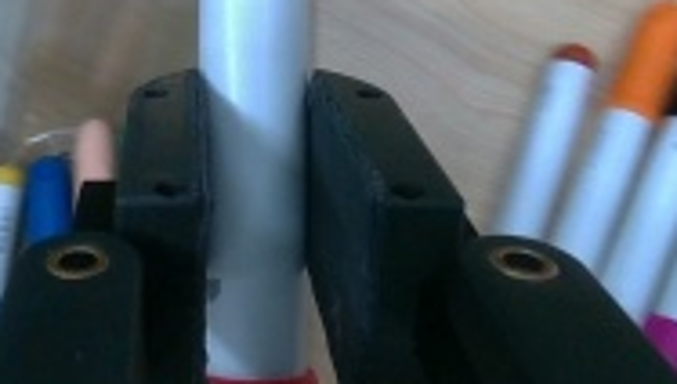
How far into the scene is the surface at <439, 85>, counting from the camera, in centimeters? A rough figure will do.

31

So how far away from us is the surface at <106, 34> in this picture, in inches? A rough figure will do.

13

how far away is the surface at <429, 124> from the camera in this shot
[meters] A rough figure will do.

0.30

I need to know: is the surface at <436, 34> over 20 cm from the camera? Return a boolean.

True

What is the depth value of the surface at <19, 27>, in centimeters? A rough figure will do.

34

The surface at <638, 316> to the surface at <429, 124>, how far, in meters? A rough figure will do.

0.09

